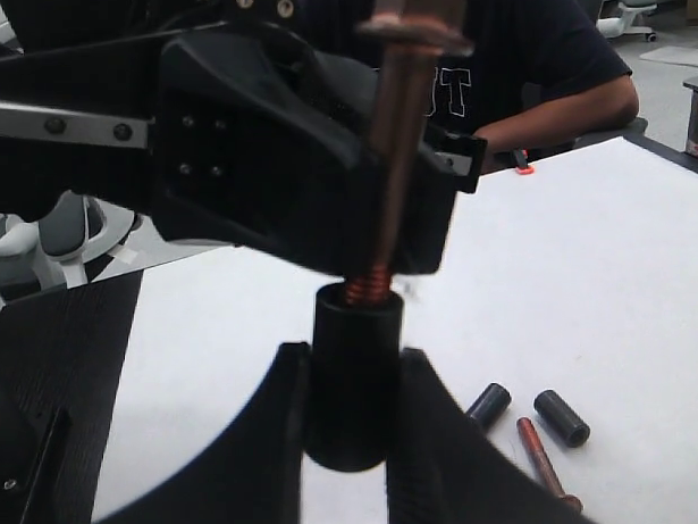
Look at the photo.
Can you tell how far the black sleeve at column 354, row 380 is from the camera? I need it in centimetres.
About 10.6 cm.

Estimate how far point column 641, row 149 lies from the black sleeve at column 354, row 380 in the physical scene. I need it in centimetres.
About 65.7 cm.

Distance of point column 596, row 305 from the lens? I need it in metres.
About 0.444 m.

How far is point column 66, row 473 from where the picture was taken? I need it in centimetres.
About 40.9 cm.

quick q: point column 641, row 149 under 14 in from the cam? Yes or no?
No.

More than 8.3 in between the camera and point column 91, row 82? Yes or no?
No.

